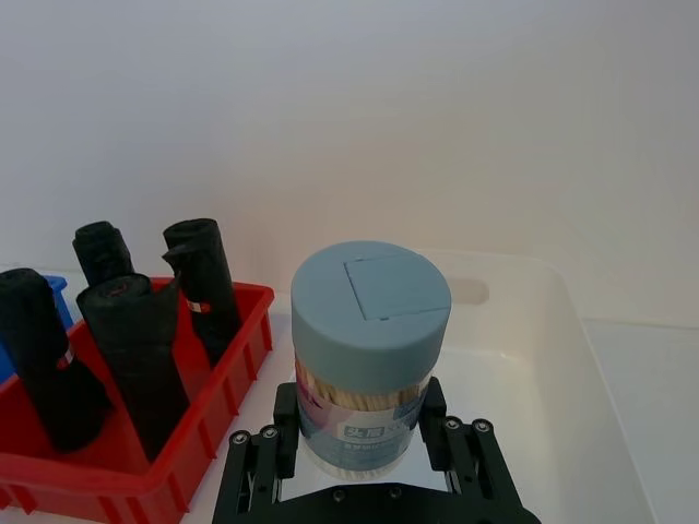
Input: need width of the jar
Measure in centimeters.
Output: roughly 4.1cm
Input: Along the viewing direction, how far away is the jar? Measure in centimeters.
Output: roughly 10.8cm
Input: How long is the jar from one end to the other? Measure in centimeters.
Output: roughly 7.7cm
